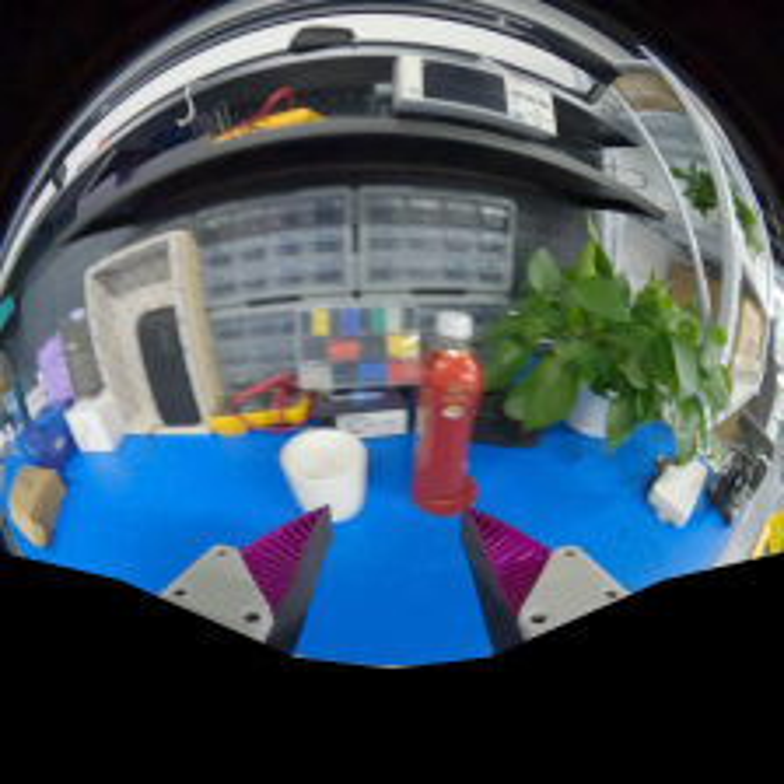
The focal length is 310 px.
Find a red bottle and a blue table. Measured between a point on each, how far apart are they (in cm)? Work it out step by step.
Red bottle: pixel (449, 425), depth ≈ 28.7 cm
Blue table: pixel (176, 526), depth ≈ 28.7 cm
Difference in the image plane ≈ 36.3 cm
Depth difference = 28.7 - 28.7 = 0.0 cm
Total distance = √(difference in the image plane² + depth difference²) = √(36.3² + 0.0²) = 36.3 cm
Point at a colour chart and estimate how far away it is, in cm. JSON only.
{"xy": [358, 351], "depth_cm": 48.2}
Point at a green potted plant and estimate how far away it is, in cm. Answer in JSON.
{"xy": [617, 344], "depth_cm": 32.6}
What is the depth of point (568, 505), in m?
0.331
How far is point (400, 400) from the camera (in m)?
0.475
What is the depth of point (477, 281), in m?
0.514
